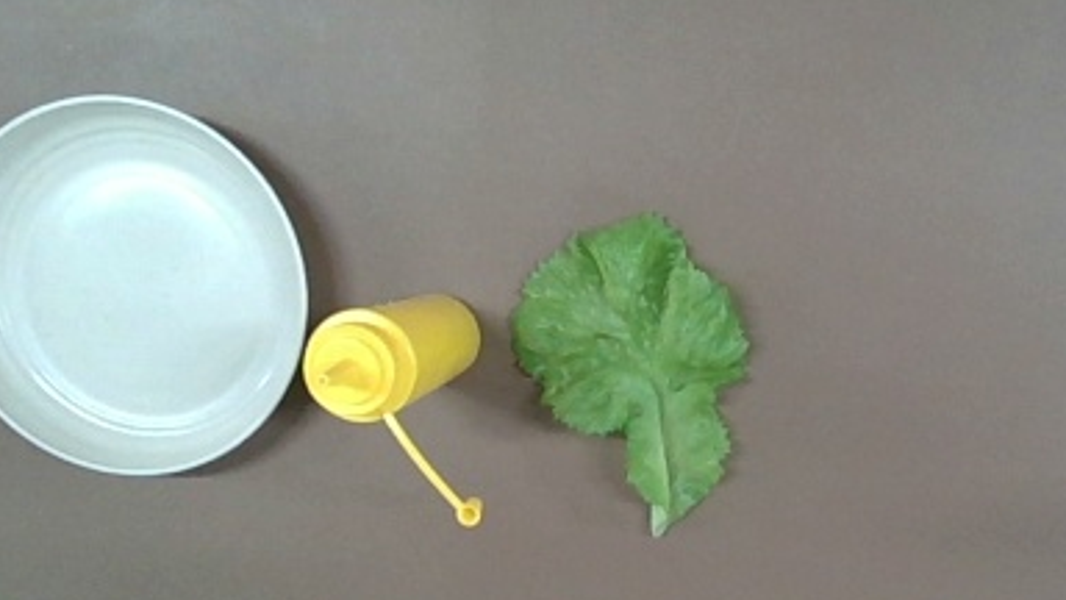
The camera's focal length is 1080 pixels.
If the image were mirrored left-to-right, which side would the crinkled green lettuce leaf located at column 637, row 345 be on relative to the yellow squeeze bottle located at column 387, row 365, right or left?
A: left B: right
A
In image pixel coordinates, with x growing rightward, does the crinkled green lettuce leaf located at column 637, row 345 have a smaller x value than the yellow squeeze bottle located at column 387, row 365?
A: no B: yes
A
